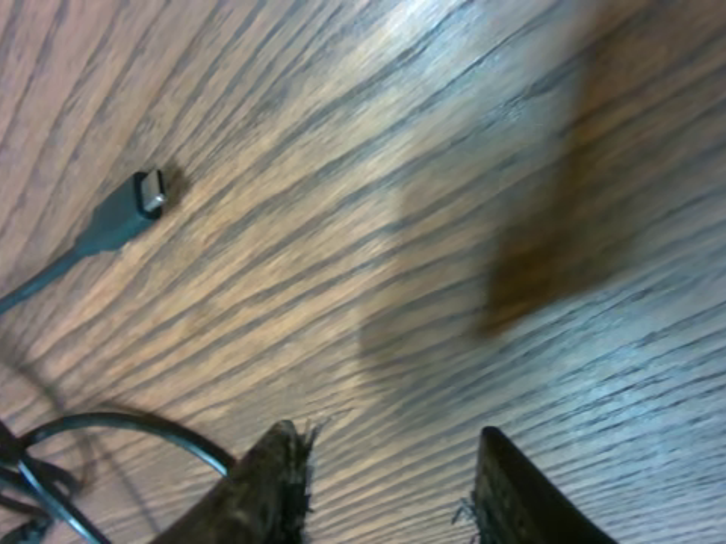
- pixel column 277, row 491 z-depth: 7.0 cm.
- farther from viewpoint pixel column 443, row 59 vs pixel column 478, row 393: Pixel column 478, row 393.
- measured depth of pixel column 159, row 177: 11.5 cm.
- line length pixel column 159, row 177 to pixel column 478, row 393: 9.0 cm.
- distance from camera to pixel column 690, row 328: 9.1 cm.
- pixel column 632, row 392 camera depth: 10.2 cm.
